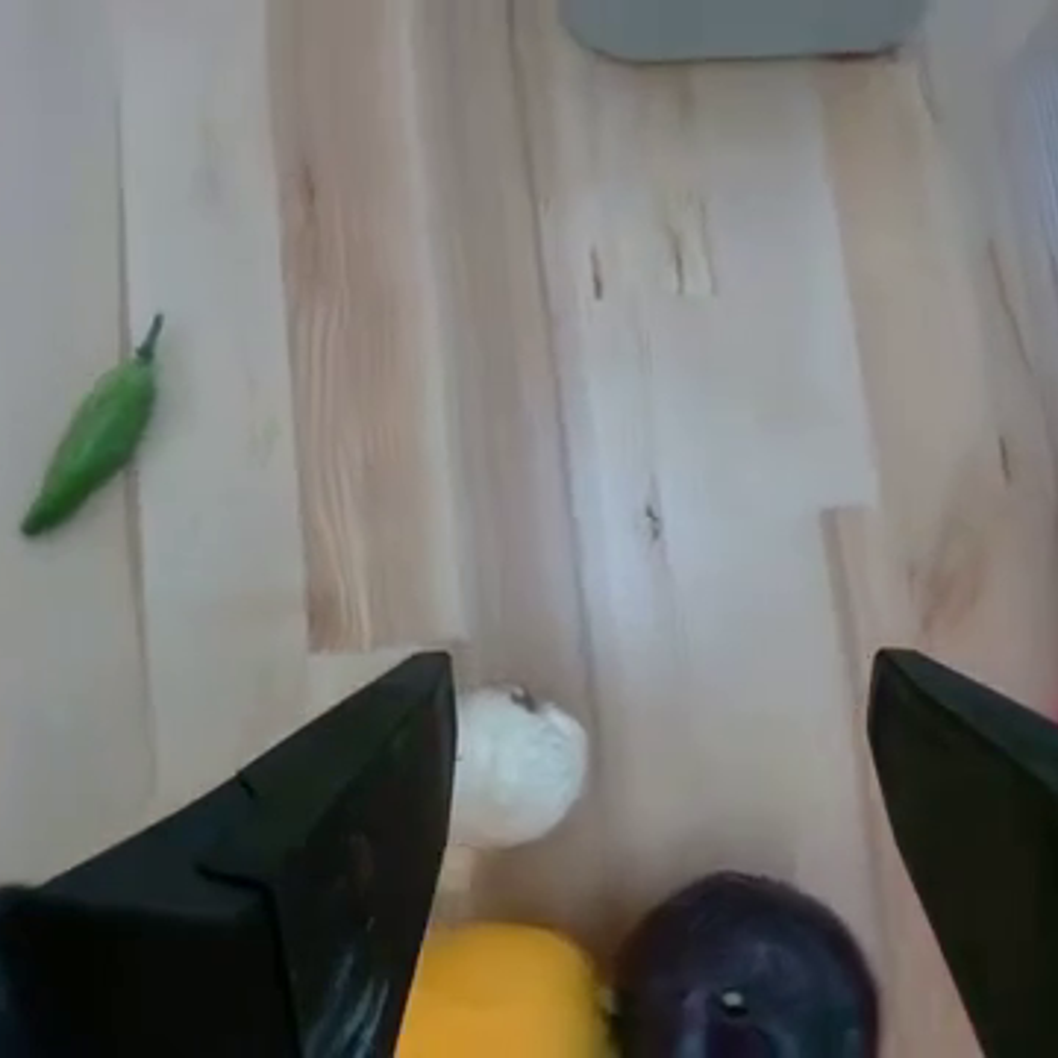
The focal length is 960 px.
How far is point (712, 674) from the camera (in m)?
0.28
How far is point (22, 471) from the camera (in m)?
0.26
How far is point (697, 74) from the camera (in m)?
0.31
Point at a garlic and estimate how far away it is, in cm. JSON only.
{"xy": [509, 762], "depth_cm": 23.4}
